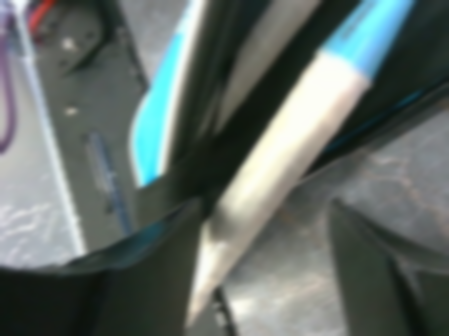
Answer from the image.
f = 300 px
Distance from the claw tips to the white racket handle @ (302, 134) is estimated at 42 mm.
